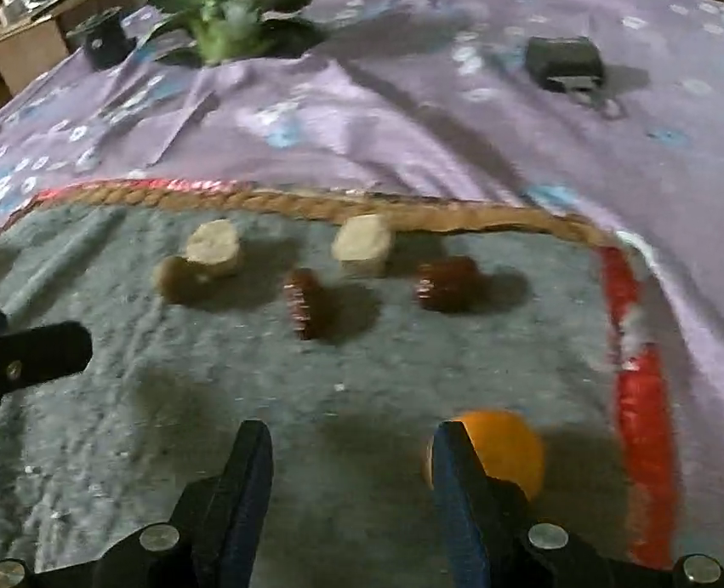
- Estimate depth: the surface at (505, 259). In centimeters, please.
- 20.9cm
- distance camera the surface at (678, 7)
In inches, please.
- 15.8in
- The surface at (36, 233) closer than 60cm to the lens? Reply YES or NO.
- YES
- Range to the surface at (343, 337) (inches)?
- 8.0in
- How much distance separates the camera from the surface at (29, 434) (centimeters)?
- 19.2cm
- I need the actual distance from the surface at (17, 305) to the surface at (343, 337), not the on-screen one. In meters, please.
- 0.189m
